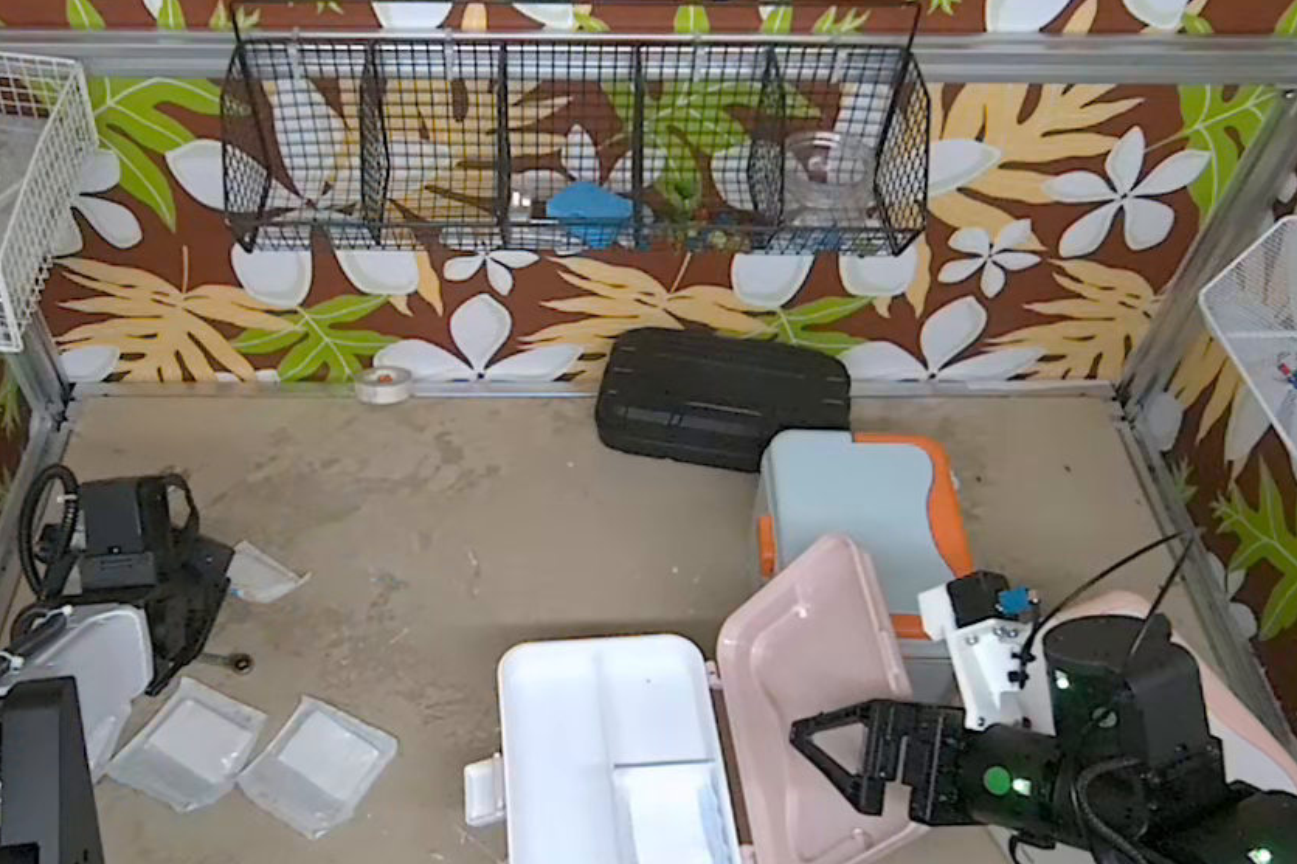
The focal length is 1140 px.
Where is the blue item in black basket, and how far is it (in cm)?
(593, 213), 96.2 cm
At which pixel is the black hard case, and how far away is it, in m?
(680, 394), 1.143 m
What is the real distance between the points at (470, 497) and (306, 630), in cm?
21.4
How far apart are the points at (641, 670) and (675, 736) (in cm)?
5.6
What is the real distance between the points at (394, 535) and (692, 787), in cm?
42.4
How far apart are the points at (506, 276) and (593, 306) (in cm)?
9.7
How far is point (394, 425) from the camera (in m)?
1.21
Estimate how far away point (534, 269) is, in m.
1.15
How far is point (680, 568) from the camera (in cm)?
109.4
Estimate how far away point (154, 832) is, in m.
0.92
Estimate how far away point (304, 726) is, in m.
0.98
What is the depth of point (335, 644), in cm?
103.5
